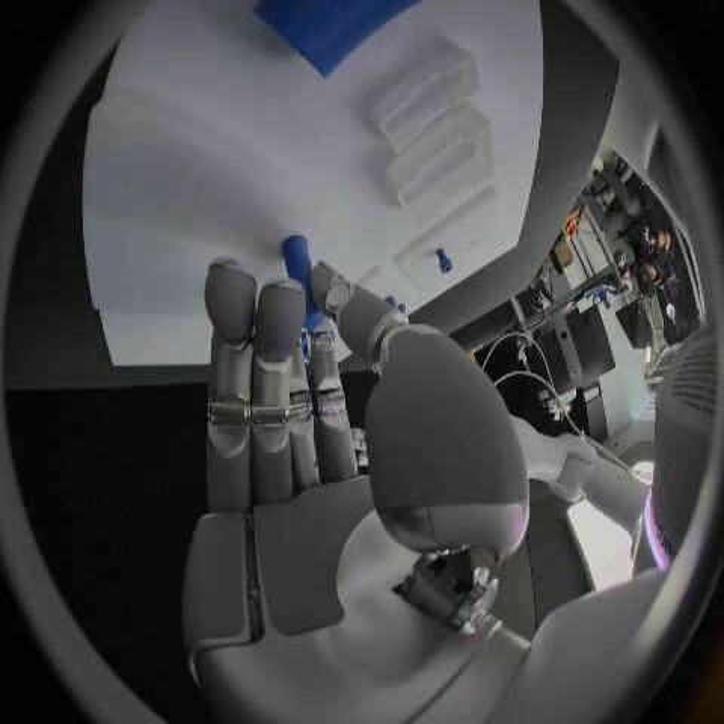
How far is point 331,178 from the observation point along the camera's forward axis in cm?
10.0

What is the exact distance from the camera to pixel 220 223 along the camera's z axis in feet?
0.309

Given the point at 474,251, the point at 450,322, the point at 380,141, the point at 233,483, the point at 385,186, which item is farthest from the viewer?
the point at 450,322

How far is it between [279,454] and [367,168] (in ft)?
0.436

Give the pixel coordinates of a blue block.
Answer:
(325,27)

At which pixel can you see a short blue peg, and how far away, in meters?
(294, 251), 0.121 meters

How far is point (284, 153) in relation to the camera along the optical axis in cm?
7.8

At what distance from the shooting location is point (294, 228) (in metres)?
0.122

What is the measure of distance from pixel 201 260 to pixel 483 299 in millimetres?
547

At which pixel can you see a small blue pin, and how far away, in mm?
(442, 261), 181 mm

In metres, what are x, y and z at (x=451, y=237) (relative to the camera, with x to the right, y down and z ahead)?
(0.096, -0.099, 0.174)

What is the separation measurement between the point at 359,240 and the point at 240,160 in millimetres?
102

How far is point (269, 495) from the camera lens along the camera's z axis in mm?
76

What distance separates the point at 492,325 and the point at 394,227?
1.287m

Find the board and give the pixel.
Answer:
(181, 198)

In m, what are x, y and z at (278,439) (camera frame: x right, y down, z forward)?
(-0.032, 0.026, 0.079)

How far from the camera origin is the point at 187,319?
14.2 cm

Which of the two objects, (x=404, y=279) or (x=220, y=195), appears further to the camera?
(x=404, y=279)

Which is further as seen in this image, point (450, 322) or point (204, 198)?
point (450, 322)

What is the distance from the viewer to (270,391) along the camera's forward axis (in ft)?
0.256

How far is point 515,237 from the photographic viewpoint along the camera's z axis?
0.212 metres
